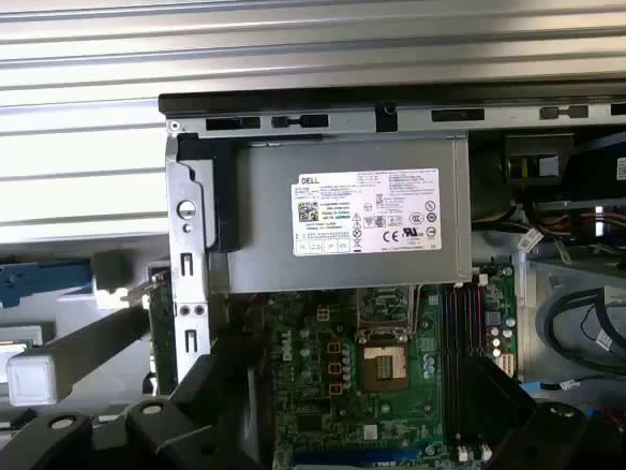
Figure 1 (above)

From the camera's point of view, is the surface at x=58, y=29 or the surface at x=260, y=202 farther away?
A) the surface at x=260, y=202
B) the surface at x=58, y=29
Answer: B
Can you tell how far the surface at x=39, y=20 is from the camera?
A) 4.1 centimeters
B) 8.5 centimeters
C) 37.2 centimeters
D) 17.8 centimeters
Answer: C
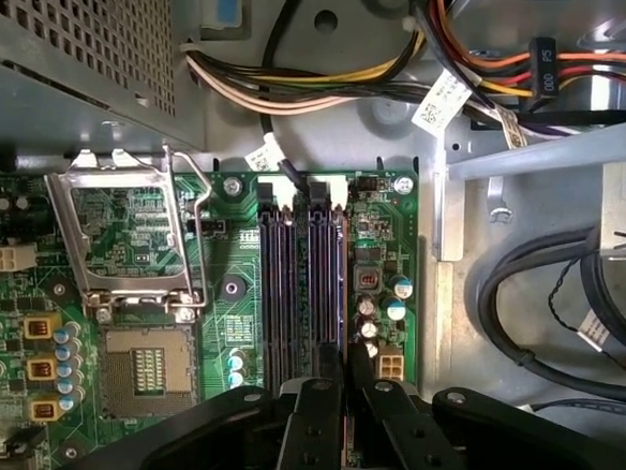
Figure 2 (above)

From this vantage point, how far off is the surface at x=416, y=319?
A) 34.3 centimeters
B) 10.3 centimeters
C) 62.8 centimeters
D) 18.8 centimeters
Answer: D
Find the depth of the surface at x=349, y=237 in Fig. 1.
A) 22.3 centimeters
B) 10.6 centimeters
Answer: A
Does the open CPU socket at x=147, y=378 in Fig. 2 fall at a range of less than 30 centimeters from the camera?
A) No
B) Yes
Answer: B
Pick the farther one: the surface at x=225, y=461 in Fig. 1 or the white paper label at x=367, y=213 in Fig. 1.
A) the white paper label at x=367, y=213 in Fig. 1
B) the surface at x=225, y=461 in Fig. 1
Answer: A
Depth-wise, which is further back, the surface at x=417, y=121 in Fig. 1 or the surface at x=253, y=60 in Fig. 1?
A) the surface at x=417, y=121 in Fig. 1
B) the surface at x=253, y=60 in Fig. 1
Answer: B
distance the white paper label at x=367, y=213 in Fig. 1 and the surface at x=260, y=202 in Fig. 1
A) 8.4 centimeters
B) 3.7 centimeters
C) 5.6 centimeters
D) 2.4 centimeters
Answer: C
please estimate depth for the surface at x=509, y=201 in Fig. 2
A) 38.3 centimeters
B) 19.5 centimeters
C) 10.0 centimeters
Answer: B
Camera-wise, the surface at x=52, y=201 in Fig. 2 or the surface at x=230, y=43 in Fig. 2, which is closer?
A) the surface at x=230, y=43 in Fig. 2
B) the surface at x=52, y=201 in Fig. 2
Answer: B
